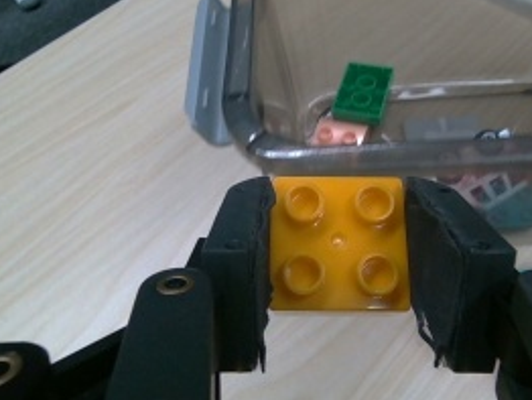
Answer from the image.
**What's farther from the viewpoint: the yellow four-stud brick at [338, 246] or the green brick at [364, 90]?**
The green brick.

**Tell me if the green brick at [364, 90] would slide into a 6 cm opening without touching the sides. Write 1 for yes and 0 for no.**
1

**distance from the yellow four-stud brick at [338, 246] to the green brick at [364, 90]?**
20.6 cm.

